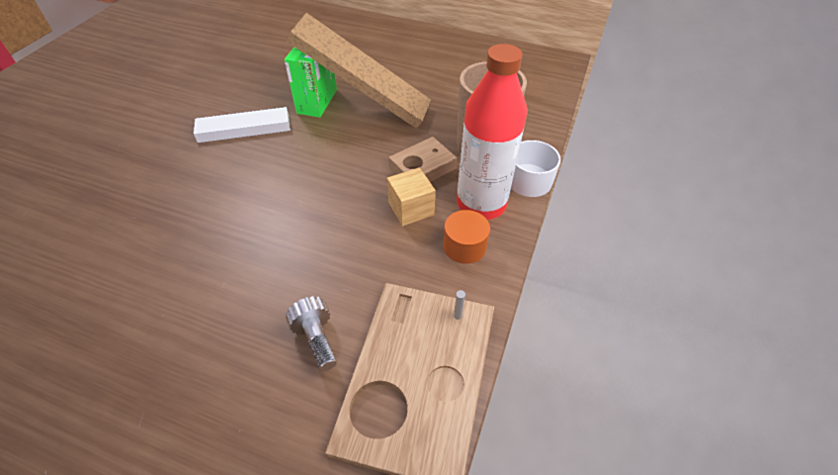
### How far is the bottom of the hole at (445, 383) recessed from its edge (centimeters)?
0.4 centimetres

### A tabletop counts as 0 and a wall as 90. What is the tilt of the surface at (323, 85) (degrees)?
90 deg

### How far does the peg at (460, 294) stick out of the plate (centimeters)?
3.8 centimetres

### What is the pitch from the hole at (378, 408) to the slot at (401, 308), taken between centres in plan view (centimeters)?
9.8 centimetres

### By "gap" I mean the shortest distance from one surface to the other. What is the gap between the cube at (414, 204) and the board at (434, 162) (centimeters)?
0.6 centimetres

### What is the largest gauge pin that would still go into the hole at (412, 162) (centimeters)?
2.5 centimetres

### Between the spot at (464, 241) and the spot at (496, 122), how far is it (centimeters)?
12.1 centimetres

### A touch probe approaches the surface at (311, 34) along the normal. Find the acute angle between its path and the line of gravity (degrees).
31 deg

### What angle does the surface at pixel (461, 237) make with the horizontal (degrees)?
1 deg

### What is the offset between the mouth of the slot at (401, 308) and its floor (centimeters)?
0.5 centimetres

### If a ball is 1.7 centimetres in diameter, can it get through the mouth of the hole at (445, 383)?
yes

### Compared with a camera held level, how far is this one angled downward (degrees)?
51 deg

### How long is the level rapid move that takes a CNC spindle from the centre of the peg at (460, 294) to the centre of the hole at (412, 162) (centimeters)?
21.0 centimetres

